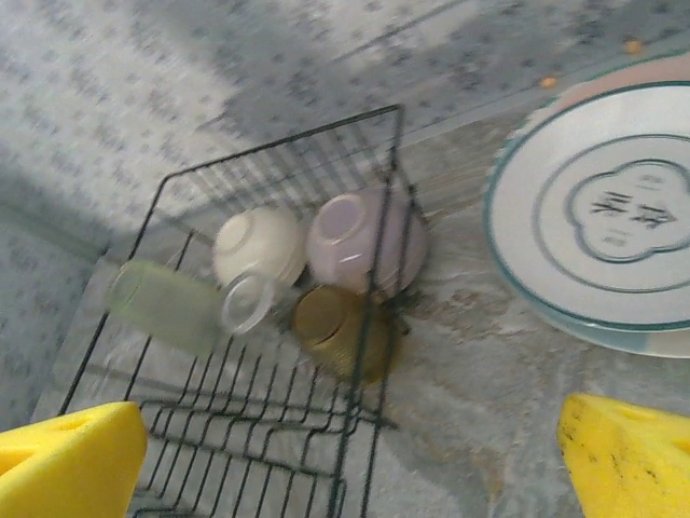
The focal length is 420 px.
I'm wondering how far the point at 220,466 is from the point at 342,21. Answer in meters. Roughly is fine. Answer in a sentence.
The point at 342,21 and the point at 220,466 are 0.46 m apart.
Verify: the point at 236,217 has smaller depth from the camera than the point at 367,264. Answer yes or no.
No.
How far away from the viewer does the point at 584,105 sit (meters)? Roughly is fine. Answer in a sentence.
The point at 584,105 lies at roughly 0.35 m from the camera.
